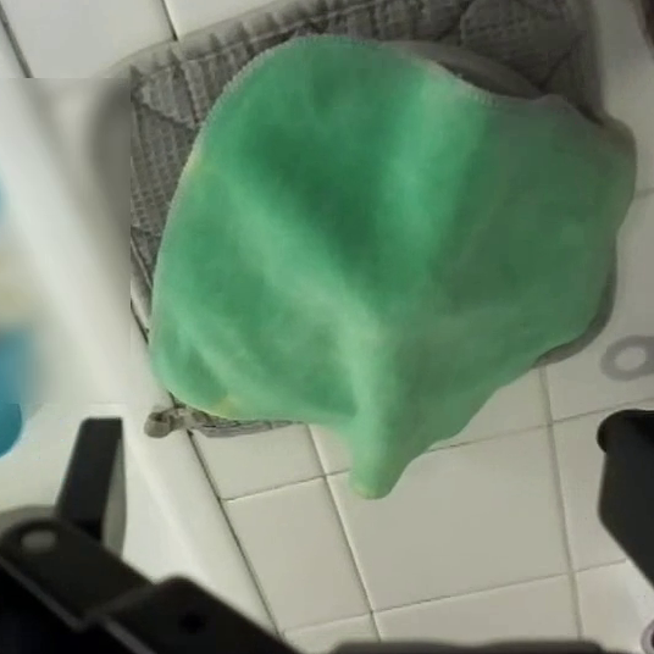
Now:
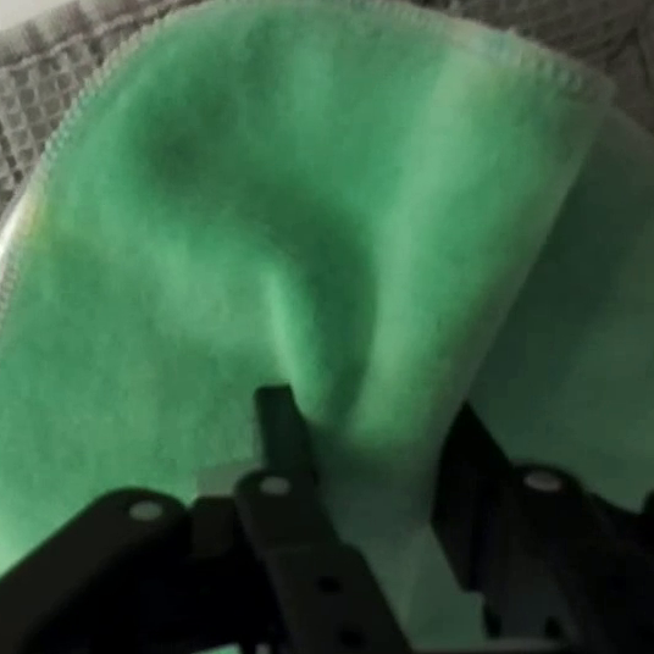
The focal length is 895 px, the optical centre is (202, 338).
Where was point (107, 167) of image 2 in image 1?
[262, 140]
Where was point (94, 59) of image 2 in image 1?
[248, 56]
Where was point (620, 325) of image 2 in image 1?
[528, 234]
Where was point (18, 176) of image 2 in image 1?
[196, 122]
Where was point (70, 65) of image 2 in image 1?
[234, 59]
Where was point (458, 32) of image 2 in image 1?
[457, 93]
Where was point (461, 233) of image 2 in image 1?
[446, 197]
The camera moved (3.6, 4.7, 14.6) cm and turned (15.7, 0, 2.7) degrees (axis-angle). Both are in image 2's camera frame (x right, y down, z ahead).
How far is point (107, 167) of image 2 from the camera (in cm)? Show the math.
Match in image 1: (262, 140)
Lens distortion: small
Without the rotation = (262, 140) rotated by (-15.7, 0, -2.7) degrees = (257, 386)
Disparity in y = 386 - 167 = 219 px
Pixels from centre = 386 - 338 = 48 px
Depth = (focal length * move down - pixels from centre * move ahead) / disparity = (895 * 4.7 - 48 * 14.6) / 219 = (4206.5 - 700.8) / 219 = 3505.7 / 219 = 16.0 cm
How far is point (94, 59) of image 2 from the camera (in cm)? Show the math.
Match in image 1: (248, 56)
Lens distortion: small
Without the rotation = (248, 56) rotated by (-15.7, 0, -2.7) degrees = (239, 308)
Disparity in y = 308 - 59 = 249 px
Pixels from centre = 308 - 338 = -30 px
Depth = (focal length * move down - pixels from centre * move ahead) / disparity = (895 * 4.7 - (-30) * 14.6) / 249 = (4206.5 - (-438)) / 249 = 4644.5 / 249 = 18.7 cm
